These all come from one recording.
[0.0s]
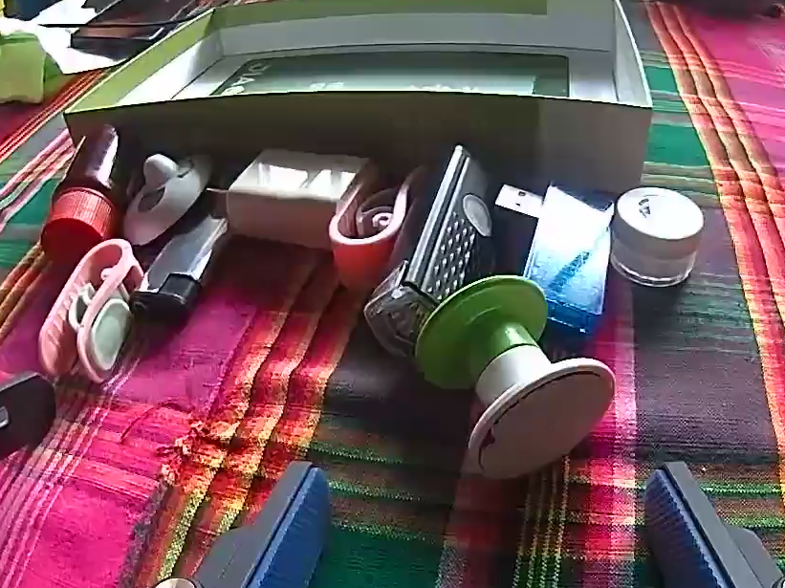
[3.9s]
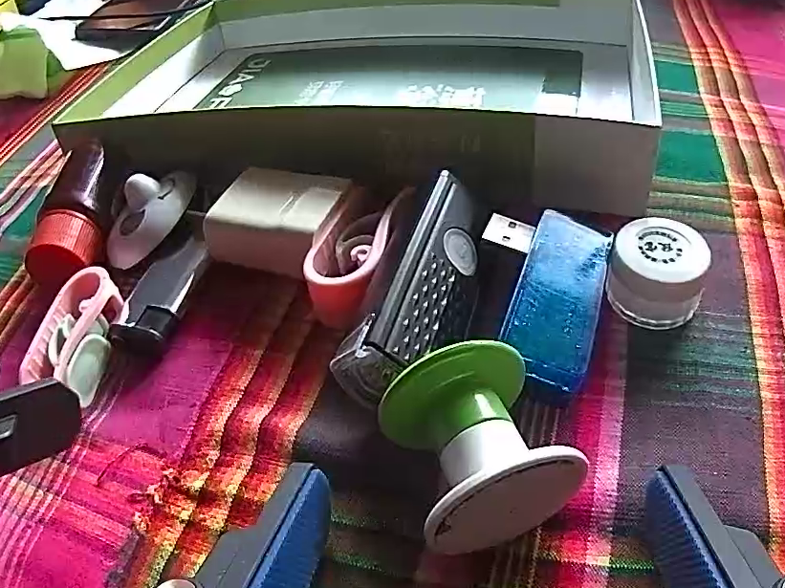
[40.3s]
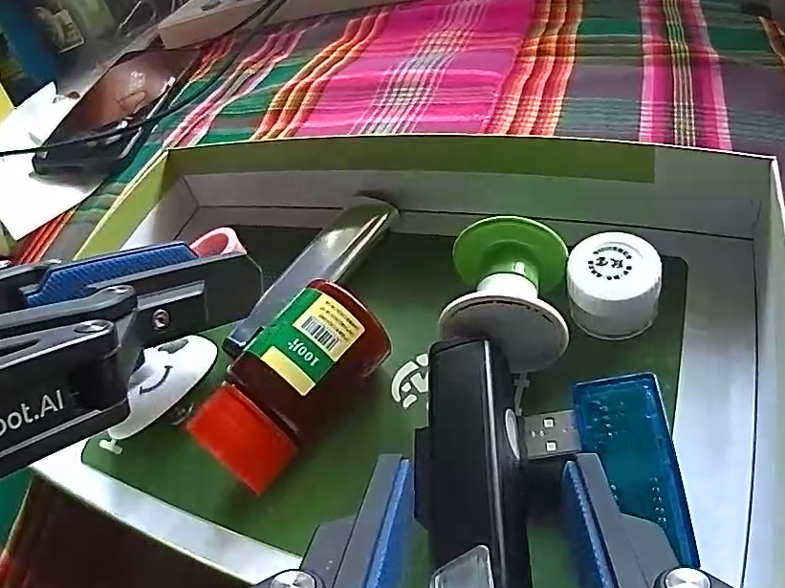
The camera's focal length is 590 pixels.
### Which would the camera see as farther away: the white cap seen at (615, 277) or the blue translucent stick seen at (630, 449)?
white cap

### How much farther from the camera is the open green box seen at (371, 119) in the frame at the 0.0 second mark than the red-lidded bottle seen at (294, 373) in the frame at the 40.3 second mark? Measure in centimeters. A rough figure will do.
5

